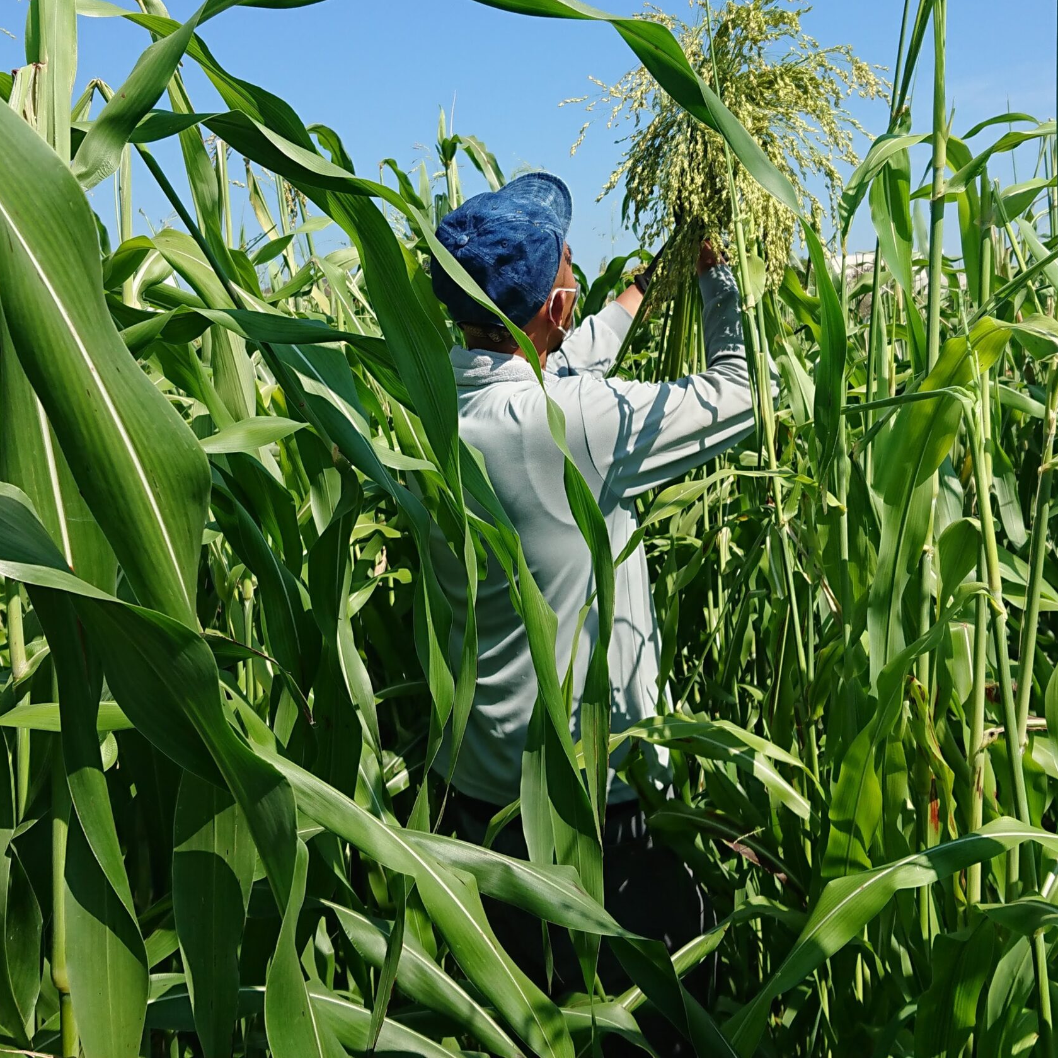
The span of the blue denim cap at (506, 247) from edge to edge is 0.17 meters.
Measured from the camera, the man at (547, 529) is 2.03 meters away.
